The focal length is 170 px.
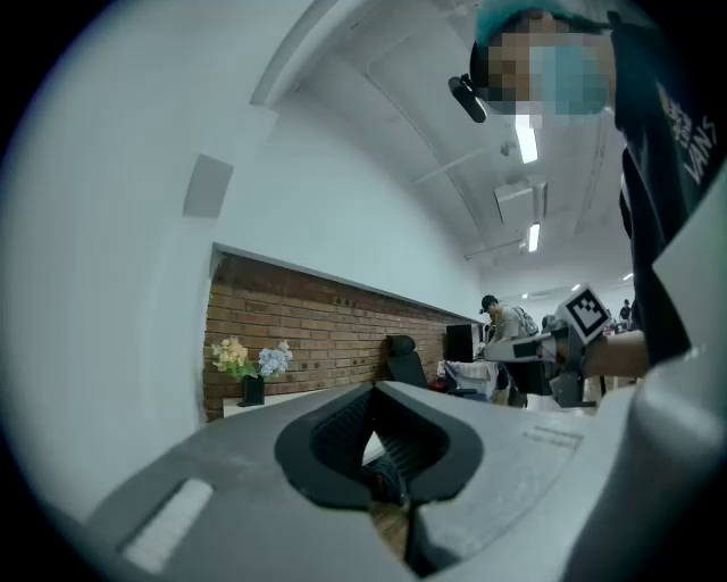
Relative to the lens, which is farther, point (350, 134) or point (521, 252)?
point (521, 252)

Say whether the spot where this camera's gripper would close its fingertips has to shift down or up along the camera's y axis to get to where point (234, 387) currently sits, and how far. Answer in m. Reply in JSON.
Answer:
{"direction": "down", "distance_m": 0.375}

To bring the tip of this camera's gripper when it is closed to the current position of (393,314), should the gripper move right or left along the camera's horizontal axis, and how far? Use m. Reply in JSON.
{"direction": "right", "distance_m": 0.227}

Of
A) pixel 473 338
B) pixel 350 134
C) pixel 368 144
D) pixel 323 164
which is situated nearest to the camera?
pixel 323 164

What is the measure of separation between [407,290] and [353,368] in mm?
783

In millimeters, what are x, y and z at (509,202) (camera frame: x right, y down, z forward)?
(1914, -1212, 1747)

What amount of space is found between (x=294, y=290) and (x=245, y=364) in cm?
48.0

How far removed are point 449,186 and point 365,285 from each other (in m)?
2.100

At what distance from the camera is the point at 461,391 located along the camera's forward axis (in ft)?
3.863

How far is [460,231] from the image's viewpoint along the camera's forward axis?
3001mm

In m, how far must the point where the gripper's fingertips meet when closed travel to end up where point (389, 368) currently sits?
1.075

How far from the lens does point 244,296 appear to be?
72.6 centimetres

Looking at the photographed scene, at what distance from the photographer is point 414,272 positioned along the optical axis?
1.599m

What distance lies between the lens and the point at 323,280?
106.0 centimetres

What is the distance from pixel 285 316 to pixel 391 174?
69.80 inches

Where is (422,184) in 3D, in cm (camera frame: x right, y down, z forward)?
(77.0, -151.9, 210.7)

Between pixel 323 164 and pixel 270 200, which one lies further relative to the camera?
pixel 323 164

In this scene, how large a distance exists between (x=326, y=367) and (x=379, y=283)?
664 mm

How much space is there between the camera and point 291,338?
2.804 ft

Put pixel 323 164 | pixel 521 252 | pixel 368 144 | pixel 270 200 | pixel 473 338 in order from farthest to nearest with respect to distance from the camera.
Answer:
pixel 521 252
pixel 473 338
pixel 368 144
pixel 323 164
pixel 270 200

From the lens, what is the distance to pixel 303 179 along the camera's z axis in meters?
0.875

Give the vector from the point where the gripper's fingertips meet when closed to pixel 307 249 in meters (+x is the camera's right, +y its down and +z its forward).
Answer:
(-0.318, -0.279, 0.736)

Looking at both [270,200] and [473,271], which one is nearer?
[270,200]

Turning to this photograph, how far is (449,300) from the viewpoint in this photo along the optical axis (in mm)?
2163

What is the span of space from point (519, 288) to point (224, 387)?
4973mm

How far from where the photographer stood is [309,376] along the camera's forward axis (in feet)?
2.875

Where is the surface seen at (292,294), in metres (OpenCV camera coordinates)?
(-0.414, 0.012, 0.905)
